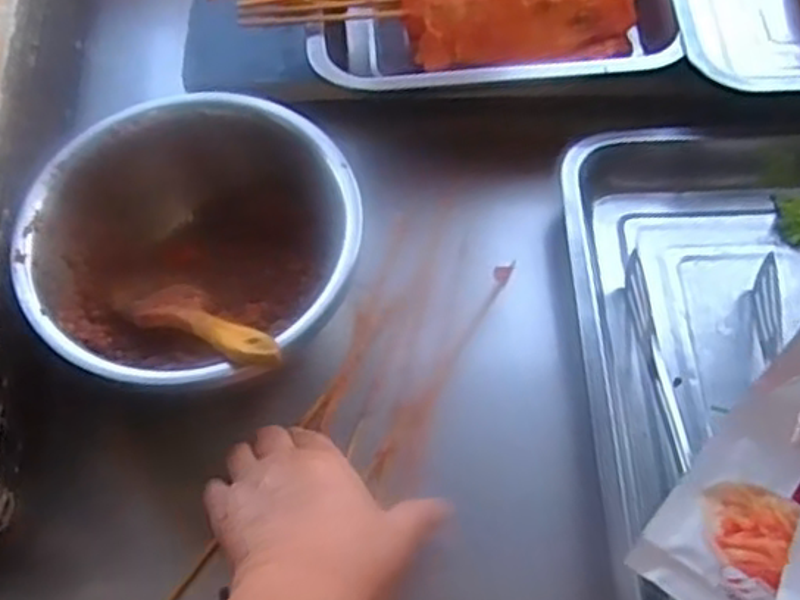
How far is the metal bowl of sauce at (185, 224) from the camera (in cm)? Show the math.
Edges: (10, 240), (362, 240)
Physical size: about 20.9 cm
Size in the image = 362 - 10 = 352 px
Focal length: about 910 px
Distance = focal length * physical size / size in the image = 910 * 20.9 / 352 = 54.0 cm
